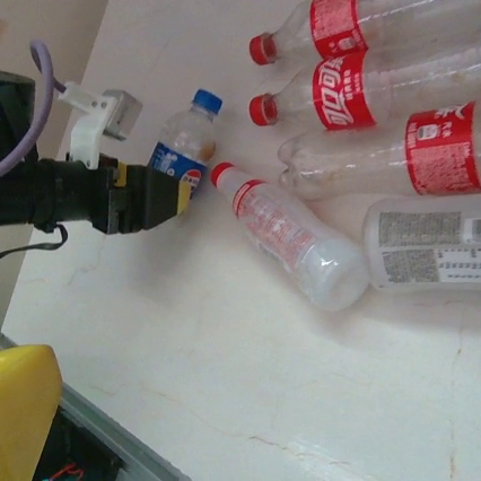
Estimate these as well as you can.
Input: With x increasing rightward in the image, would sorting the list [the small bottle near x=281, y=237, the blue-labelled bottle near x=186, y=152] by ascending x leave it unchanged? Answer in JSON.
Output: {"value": "no"}
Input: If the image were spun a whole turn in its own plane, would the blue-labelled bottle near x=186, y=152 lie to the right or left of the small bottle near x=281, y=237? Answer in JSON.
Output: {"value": "left"}
